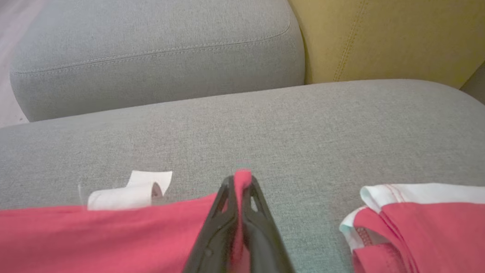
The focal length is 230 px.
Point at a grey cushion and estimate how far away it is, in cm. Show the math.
Location: (133, 41)
Edges: (15, 54), (294, 16)
Apparent size = √((294 - 15)² + (54 - 16)²) = 282 px
True size ≈ 50.5 cm
Distance from the camera = focal length · true size / apparent size = 230 · 50.5 / 282 = 41.2 cm
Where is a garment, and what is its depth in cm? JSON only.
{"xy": [440, 238], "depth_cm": 11.1}
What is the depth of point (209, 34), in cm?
38.0
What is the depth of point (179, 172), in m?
0.195
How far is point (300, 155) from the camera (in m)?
0.201
